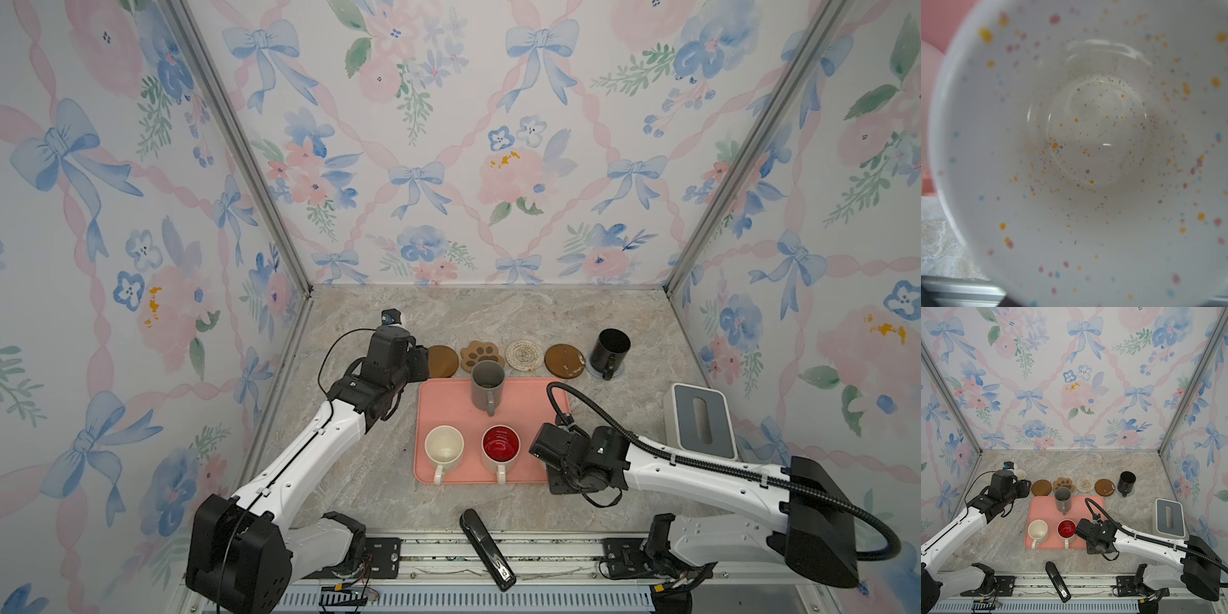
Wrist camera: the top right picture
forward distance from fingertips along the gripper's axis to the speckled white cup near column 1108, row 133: 2.0 in
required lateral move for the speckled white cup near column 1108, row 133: right
